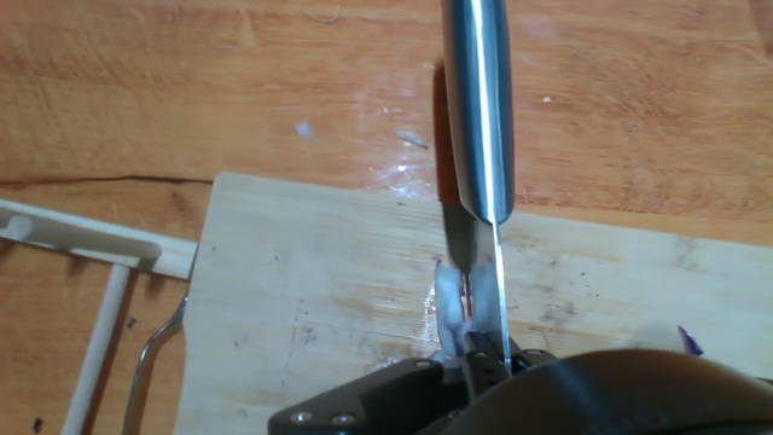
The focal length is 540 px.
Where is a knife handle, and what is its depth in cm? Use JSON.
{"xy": [478, 88], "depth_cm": 18.1}
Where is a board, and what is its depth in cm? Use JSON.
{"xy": [309, 312], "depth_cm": 26.8}
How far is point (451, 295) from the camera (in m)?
0.27
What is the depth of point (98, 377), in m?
0.28
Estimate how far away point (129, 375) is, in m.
0.28
